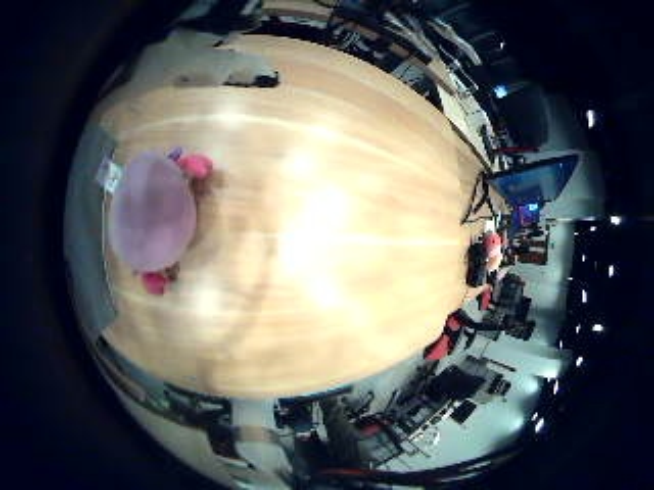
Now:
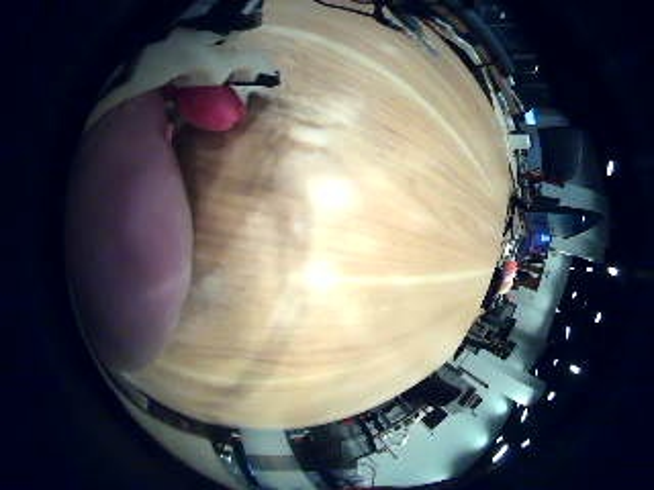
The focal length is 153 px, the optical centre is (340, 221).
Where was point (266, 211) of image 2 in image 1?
[231, 200]
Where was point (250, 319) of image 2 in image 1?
[225, 254]
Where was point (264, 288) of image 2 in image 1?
[231, 235]
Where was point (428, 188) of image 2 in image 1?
[317, 178]
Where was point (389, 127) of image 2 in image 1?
[284, 153]
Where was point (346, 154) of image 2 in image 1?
[261, 172]
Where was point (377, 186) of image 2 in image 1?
[279, 183]
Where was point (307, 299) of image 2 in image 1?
[251, 241]
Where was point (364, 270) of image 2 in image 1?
[280, 226]
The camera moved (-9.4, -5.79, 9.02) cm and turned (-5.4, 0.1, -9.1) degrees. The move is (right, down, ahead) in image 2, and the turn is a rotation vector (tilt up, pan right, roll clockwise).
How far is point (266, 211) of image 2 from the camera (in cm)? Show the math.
Same point in image 1: (231, 200)
Lens distortion: too large to triangulate
Depth by eye: about 7.2 cm
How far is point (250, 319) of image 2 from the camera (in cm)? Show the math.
Same point in image 1: (225, 254)
Lens distortion: too large to triangulate
Depth by eye: about 7.5 cm
